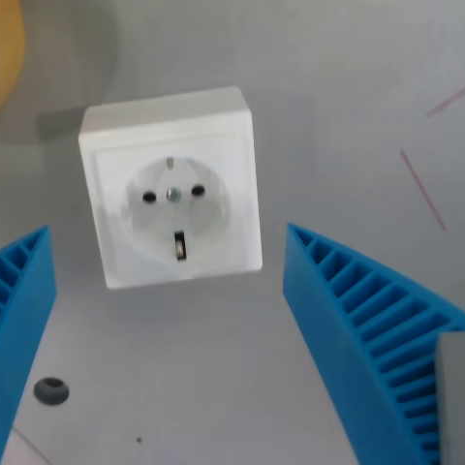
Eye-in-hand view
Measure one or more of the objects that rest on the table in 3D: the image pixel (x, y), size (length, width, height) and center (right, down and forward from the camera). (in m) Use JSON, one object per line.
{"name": "white power socket", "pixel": [171, 181], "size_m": [0.063, 0.060, 0.049], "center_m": [-0.024, -0.020, 0.232]}

